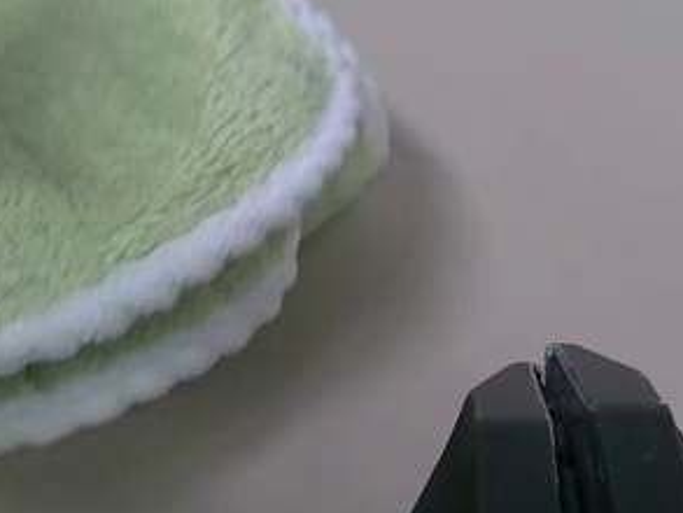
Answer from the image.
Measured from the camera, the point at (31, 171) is 166 millimetres away.
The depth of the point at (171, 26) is 190 millimetres.
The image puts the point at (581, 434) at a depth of 71 millimetres.
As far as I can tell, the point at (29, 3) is 203 millimetres from the camera.
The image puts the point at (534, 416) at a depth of 73 millimetres.
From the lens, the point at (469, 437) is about 73 millimetres away.
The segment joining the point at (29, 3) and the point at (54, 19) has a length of 9 millimetres.
